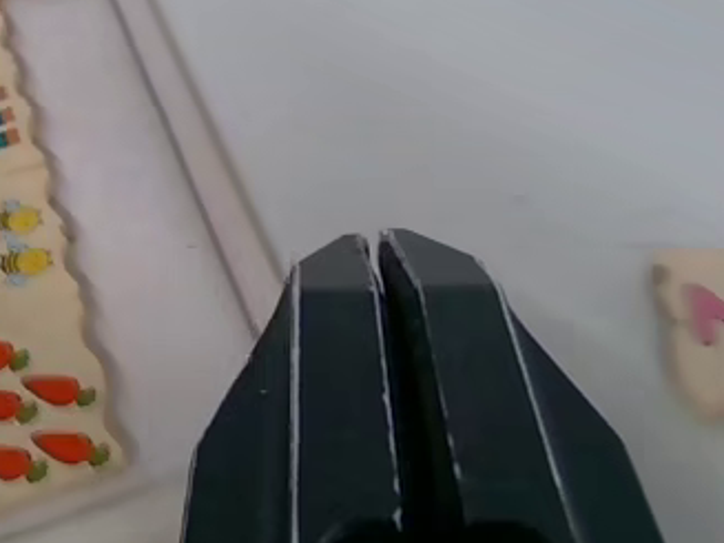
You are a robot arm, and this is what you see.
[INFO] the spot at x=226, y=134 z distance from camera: 20.4 centimeters
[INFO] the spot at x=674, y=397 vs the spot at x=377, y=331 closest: the spot at x=377, y=331
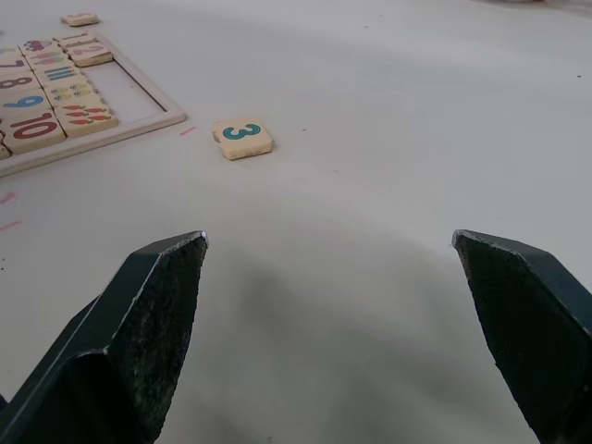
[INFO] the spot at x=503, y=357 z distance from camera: 7.9 centimeters
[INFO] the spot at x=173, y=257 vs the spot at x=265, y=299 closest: the spot at x=173, y=257
